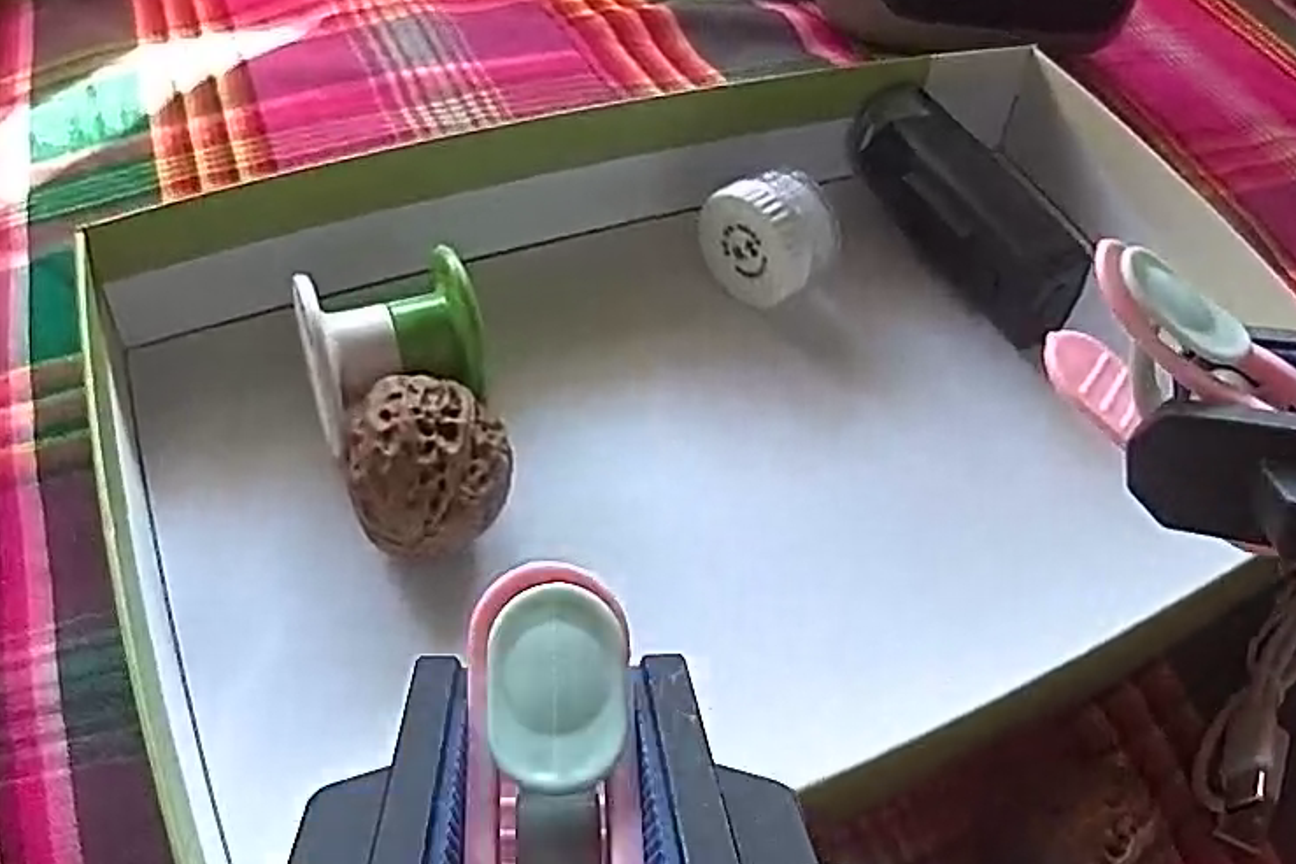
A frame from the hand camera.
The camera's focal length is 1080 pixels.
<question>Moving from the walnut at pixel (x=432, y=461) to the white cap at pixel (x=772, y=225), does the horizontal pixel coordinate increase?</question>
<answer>yes</answer>
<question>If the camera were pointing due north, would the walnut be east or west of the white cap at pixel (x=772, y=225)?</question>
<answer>west</answer>
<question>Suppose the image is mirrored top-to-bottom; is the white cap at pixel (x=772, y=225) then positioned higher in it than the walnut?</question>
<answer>no</answer>
